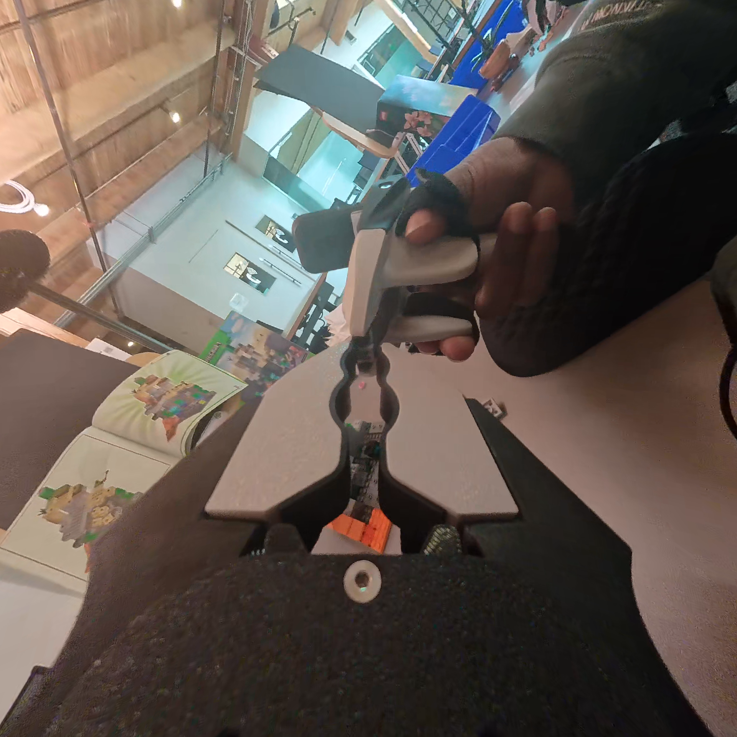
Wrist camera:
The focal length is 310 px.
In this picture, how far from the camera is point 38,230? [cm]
Around 336.4 centimeters.
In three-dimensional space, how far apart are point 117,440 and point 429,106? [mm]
Around 1119 millimeters, point to point.
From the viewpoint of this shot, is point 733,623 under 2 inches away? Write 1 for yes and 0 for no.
0
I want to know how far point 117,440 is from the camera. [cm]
It's about 50.4 centimeters away.
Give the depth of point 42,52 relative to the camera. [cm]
I'd estimate 251.6 centimeters.
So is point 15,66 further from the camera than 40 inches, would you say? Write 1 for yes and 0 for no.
1
